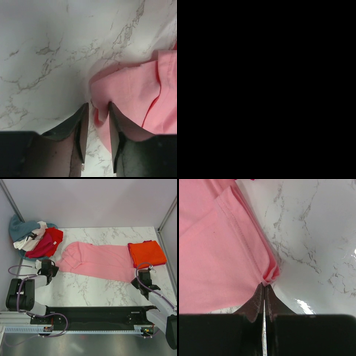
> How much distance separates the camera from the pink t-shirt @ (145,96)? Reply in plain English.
Depth: 18.2 centimetres.
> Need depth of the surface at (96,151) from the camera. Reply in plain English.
It's about 18.3 centimetres away.
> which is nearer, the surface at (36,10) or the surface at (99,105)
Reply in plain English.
Should be the surface at (36,10).
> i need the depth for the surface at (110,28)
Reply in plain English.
Depth: 14.6 centimetres.
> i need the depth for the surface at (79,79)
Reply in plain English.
14.1 centimetres from the camera.
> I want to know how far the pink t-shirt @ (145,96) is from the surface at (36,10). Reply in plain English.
Close to 15.0 centimetres.
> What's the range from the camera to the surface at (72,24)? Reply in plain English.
About 12.3 centimetres from the camera.
